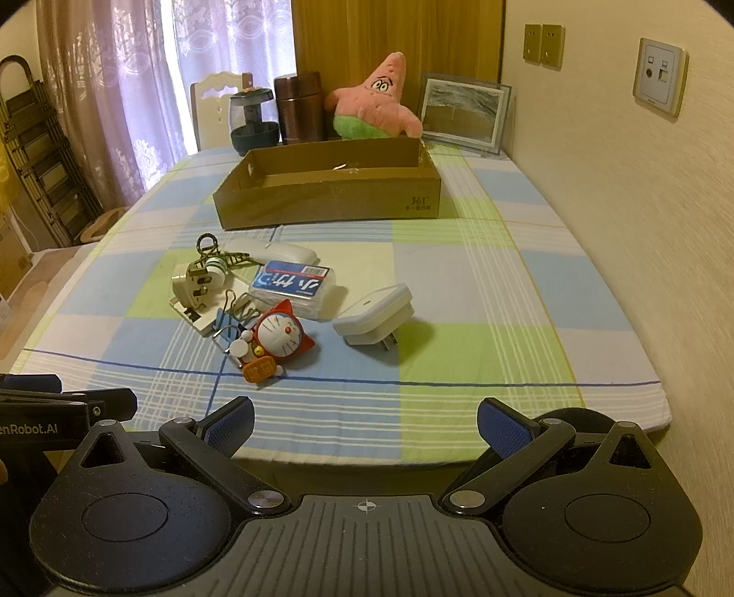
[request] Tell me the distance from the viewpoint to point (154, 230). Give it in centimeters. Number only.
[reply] 51.7
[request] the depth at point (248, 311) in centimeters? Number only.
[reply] 36.8
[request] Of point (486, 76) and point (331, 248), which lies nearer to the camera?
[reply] point (331, 248)
